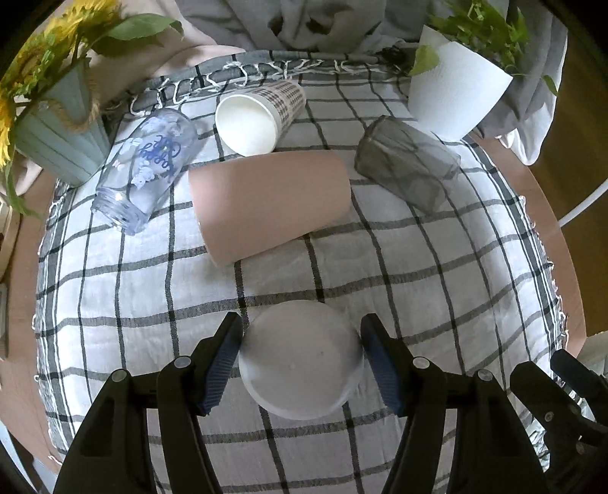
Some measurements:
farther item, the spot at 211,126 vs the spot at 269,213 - The spot at 211,126.
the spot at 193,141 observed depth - 204 mm.
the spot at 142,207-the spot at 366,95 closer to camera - The spot at 142,207.
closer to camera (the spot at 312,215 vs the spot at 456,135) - The spot at 312,215.
